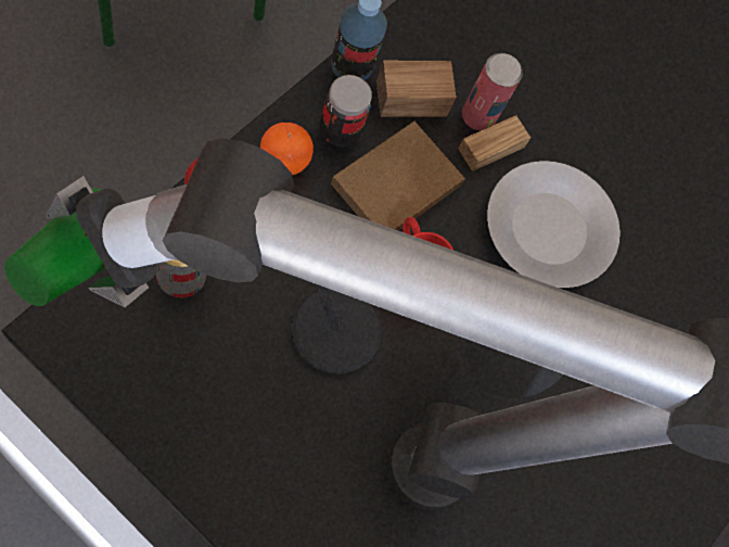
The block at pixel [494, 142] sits 4.8 ft from the camera.
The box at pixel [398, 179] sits 4.6 ft from the camera.
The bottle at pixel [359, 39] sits 4.5 ft from the camera.
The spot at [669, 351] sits 2.5 ft from the camera.
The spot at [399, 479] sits 4.1 ft from the camera.
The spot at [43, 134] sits 7.6 ft from the camera.
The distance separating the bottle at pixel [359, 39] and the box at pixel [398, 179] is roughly 0.7 ft.
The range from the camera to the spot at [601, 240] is 4.7 ft.
